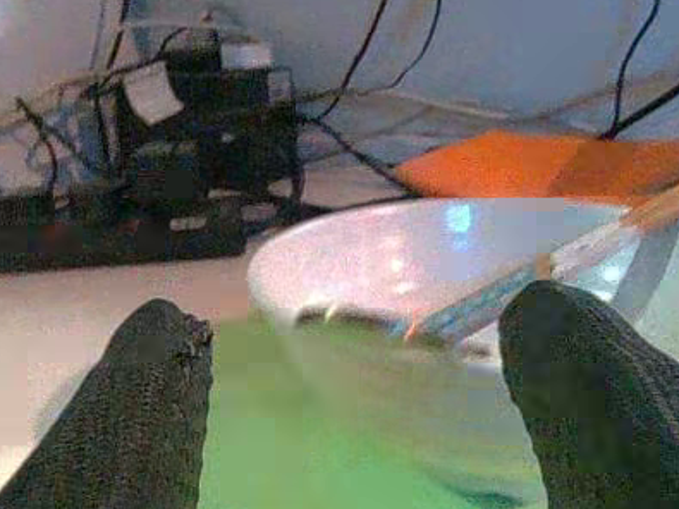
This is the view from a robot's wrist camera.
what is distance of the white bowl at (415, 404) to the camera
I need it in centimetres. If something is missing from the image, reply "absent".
16.2 centimetres

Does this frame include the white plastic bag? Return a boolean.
False

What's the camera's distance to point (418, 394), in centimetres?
15.9 centimetres

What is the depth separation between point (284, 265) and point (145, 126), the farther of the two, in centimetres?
37.3 centimetres

